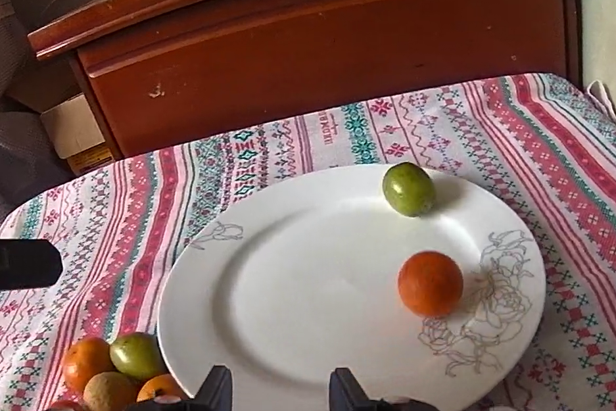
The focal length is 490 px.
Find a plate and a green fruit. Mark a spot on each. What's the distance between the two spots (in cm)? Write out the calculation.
Plate: pixel (296, 295), depth ≈ 26.3 cm
Green fruit: pixel (407, 189), depth ≈ 27.8 cm
Offset in the image plane ≈ 9.0 cm
Depth offset = 27.8 - 26.3 = 1.5 cm
Straight-line distance = sqrt(offset in the image plane^2 + depth offset^2) = sqrt(9.0^2 + 1.5^2) = 9.1 cm
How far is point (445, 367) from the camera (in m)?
0.197
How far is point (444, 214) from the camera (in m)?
0.278
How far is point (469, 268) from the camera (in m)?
0.243
